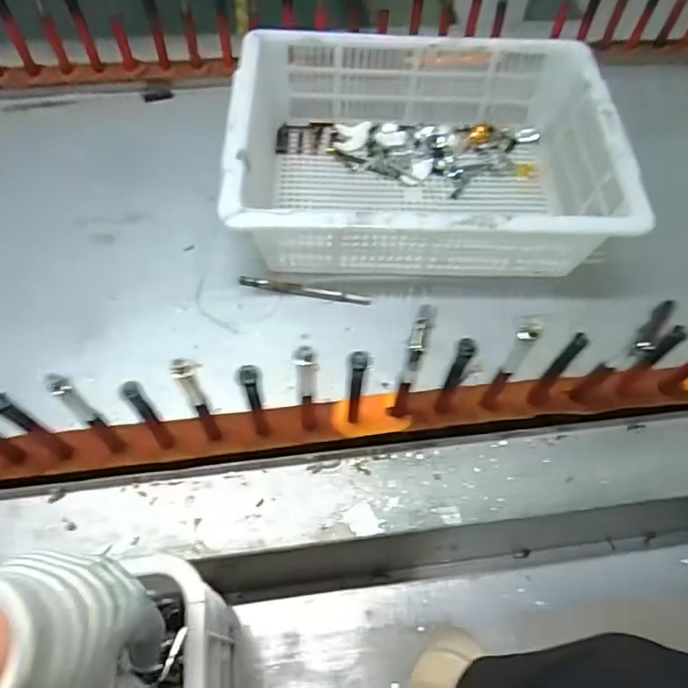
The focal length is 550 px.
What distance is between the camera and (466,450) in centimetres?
63.2

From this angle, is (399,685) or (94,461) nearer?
(94,461)

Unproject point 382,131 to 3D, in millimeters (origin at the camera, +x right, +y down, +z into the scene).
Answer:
(60, -336, 871)

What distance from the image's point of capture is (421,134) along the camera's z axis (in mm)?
870

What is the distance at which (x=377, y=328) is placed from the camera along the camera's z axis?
709mm

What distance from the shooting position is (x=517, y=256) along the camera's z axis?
71.4 cm

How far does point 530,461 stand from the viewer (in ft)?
2.037

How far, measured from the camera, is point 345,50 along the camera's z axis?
0.812 meters

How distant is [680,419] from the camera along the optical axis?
2.143ft

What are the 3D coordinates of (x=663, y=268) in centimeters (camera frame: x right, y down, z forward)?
(44.5, -10.5, 76.4)

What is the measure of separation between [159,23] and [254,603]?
868 millimetres

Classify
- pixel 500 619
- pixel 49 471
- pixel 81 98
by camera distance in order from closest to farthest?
pixel 49 471, pixel 500 619, pixel 81 98

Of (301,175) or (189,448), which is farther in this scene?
(301,175)

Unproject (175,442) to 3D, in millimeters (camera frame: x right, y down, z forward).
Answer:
(-181, 106, 592)

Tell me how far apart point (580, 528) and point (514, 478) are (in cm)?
22.0

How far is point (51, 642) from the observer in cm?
27.3

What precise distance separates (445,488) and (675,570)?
0.409 m

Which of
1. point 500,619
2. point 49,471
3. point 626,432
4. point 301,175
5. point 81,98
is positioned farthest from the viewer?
point 81,98

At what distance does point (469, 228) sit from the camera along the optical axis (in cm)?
60.5

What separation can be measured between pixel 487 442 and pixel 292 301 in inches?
11.95

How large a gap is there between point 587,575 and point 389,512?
14.21 inches

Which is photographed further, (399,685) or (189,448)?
(399,685)

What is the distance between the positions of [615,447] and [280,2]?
80.8 centimetres
